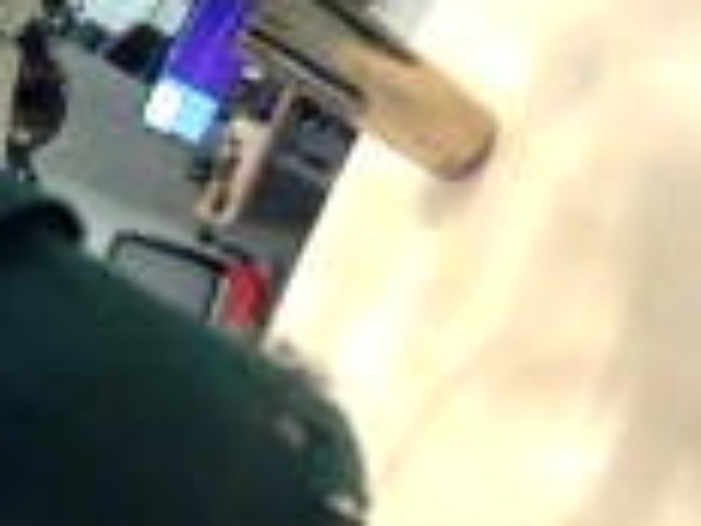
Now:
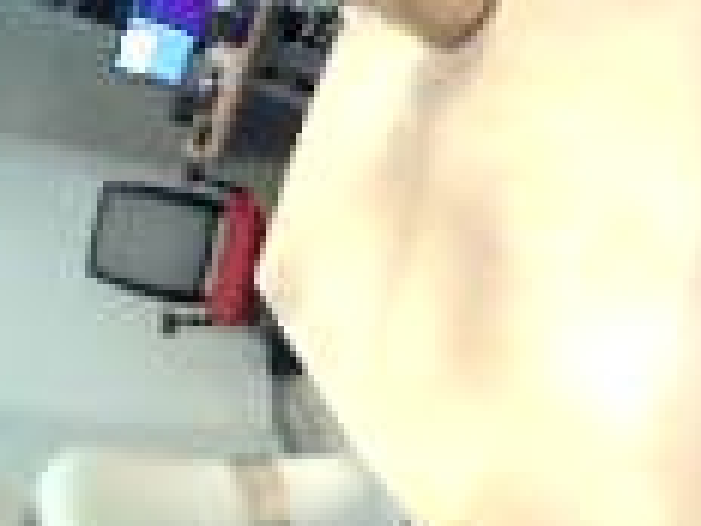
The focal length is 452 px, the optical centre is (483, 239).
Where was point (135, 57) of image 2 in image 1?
[160, 114]
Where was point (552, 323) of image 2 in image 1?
[512, 416]
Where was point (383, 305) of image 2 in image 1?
[379, 388]
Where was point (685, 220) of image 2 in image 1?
[613, 347]
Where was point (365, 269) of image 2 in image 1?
[366, 355]
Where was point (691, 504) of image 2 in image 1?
out of view
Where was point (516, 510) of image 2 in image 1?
out of view
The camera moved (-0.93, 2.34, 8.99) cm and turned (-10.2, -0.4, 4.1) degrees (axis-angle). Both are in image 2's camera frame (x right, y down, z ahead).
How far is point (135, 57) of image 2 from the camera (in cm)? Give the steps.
In image 1: (160, 114)
Lens distortion: too large to triangulate
Depth by eye ≈ 157.0 cm
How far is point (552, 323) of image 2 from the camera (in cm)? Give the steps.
In image 1: (512, 416)
Lens distortion: small
With the camera's turn undone = (512, 416) rotated by (10.2, 0.4, -4.1) degrees = (523, 326)
Disparity in x = 523 - 552 = -29 px
Pixels from centre = 523 - 483 = 40 px
Depth = (focal length · move right - pixels from centre · move ahead) / disparity = (452 · (-0.93) - 40 · 8.99) / (-29) = (-420.36 - 359.6) / (-29) = -779.96 / (-29) = 26.9 cm
